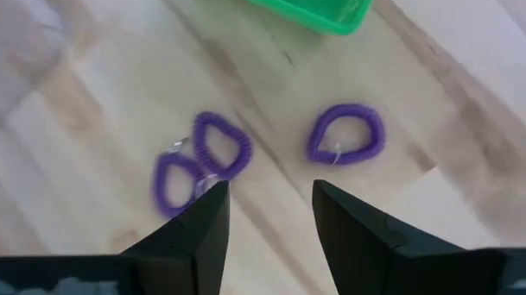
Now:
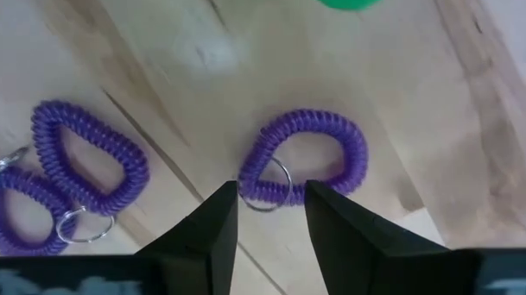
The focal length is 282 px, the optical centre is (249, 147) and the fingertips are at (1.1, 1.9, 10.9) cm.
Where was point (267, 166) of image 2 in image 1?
[321, 141]
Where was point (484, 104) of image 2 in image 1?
[454, 93]
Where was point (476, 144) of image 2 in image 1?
[458, 120]
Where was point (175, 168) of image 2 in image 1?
[266, 147]
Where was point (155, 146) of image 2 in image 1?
[255, 135]
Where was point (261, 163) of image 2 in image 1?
[318, 139]
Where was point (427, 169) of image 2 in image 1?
[431, 139]
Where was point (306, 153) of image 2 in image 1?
[346, 131]
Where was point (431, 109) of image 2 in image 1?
[420, 98]
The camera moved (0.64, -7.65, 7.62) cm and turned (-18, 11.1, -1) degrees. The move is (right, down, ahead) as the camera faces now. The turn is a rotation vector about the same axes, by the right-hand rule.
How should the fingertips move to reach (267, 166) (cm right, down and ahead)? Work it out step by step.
Match in image 1: (321, 141)
Lens distortion: small
Corrected for the turn = (321, 141) rotated by (18, -11.1, 1) degrees = (268, 51)
Shift in y = 51 - 166 = -115 px
Pixels from centre = 51 - 147 = -96 px
Depth = (focal length * move down - pixels from centre * move ahead) / shift = (282 * (-7.65) - (-96) * 7.62) / (-115) = (-2157.3 - (-731.52)) / (-115) = -1425.78 / (-115) = 12.4 cm
Right of the camera = (x - centre x) * depth / focal length = (267 - 249) * 12.4 / 282 = 0.8 cm
Down from the camera = (y - centre y) * depth / focal length = (166 - 147) * 12.4 / 282 = 0.8 cm
Offset = (right, down, depth) - fingertips = (0.8, 0.8, 12.4) - (1.1, 1.9, 10.9) = (-0.3, -1.1, 1.5) cm
Between the fingers? no
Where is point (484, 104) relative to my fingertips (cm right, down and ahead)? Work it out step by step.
Match in image 1: (454, 93)
Lens distortion: small
Corrected for the turn = (454, 93) rotated by (18, -11.1, 1) degrees = (398, 8)
Shift in y = 8 - 104 = -96 px
Pixels from centre = 8 - 147 = -139 px
Depth = (focal length * move down - pixels from centre * move ahead) / shift = (282 * (-7.65) - (-139) * 7.62) / (-96) = (-2157.3 - (-1059.18)) / (-96) = -1098.12 / (-96) = 11.4 cm
Right of the camera = (x - centre x) * depth / focal length = (484 - 249) * 11.4 / 282 = 9.5 cm
Down from the camera = (y - centre y) * depth / focal length = (104 - 147) * 11.4 / 282 = -1.7 cm
Offset = (right, down, depth) - fingertips = (9.5, -1.7, 11.4) - (1.1, 1.9, 10.9) = (8.4, -3.6, 0.5) cm
Between the fingers? no
